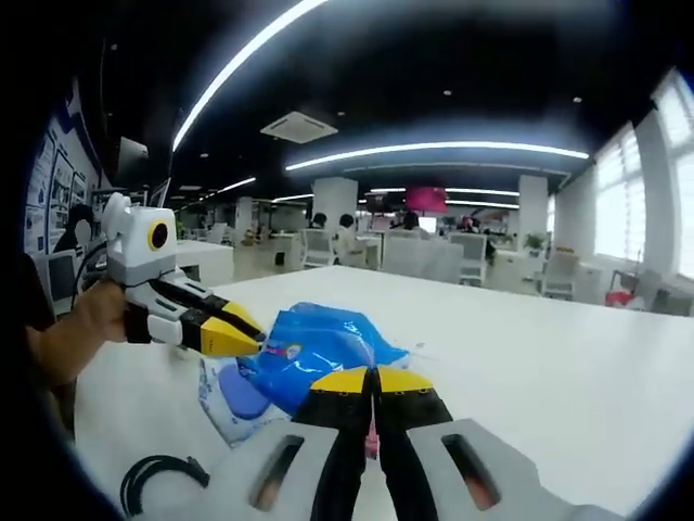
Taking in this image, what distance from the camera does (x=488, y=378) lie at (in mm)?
299

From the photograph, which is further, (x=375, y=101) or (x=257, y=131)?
(x=257, y=131)

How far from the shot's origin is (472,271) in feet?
7.691

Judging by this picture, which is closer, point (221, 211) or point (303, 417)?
point (303, 417)

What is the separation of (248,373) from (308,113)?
3219 millimetres

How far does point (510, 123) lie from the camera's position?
2398 mm

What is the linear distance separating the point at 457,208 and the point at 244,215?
4.817m

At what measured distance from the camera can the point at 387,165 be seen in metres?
4.527

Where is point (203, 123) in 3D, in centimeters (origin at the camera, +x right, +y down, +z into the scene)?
(-259.4, -221.9, 241.4)

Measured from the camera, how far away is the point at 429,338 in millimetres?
446

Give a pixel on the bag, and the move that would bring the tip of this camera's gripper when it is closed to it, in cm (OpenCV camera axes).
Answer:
(315, 344), offset (-4.8, 0.0, 2.1)

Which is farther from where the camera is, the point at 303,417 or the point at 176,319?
the point at 176,319

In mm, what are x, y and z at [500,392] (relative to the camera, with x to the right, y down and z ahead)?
(194, 188, 260)

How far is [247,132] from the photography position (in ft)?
10.002

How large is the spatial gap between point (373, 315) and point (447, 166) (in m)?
4.740

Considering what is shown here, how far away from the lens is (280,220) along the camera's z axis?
4778 millimetres

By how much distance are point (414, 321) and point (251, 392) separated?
398mm

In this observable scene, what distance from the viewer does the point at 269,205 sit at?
4773 mm

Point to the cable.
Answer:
(158, 478)
